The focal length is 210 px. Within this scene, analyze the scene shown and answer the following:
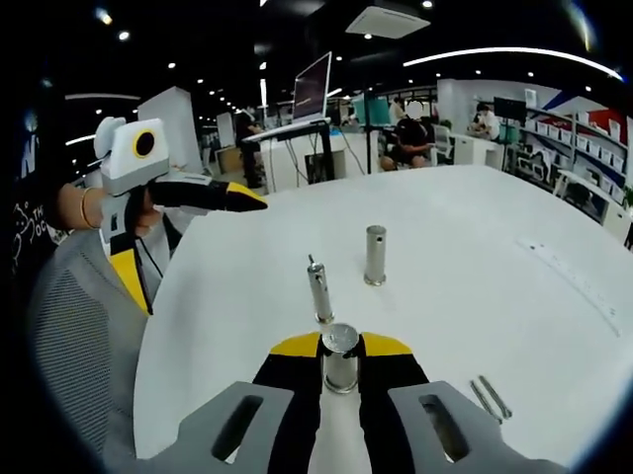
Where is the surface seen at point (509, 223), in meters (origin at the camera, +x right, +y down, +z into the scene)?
(0.367, -0.036, 0.309)

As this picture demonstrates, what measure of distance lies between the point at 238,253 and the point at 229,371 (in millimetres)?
198

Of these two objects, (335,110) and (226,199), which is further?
(335,110)

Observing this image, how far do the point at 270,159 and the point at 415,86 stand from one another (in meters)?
4.700

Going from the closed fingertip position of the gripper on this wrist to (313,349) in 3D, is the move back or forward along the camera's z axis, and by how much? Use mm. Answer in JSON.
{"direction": "back", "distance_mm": 33}

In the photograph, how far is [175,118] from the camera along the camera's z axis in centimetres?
240.8

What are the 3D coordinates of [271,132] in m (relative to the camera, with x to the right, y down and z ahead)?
(-0.165, -0.307, 0.519)

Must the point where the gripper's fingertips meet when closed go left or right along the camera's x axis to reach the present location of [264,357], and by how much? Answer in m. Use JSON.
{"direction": "left", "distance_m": 0.062}

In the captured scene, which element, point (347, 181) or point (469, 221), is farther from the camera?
point (347, 181)

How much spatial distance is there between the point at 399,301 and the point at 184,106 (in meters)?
4.615

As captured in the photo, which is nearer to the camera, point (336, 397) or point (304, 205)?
point (336, 397)

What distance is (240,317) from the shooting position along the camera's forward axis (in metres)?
0.200

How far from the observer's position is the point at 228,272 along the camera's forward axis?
0.270 metres

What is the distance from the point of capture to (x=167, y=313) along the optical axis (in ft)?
0.659

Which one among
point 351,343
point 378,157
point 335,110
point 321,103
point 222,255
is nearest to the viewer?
point 351,343

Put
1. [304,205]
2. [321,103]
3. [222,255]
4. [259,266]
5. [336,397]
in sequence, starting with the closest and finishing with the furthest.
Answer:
1. [336,397]
2. [259,266]
3. [222,255]
4. [304,205]
5. [321,103]

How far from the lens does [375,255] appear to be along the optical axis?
8.18 inches

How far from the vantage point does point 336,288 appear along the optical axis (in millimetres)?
229

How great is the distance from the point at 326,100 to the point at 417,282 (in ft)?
1.918

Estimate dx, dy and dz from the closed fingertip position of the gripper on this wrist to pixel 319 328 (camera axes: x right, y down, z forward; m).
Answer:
(-0.013, 0.020, 0.060)

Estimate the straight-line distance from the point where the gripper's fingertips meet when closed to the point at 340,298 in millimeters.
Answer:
90

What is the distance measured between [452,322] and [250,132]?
3.613 m

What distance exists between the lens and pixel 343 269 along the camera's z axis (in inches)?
10.10

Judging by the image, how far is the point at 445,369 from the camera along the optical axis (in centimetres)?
13.0

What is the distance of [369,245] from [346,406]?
150 mm

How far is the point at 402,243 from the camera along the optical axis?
29.1cm

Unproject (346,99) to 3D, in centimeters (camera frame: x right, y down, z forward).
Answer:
(36.7, -311.7, 382.0)
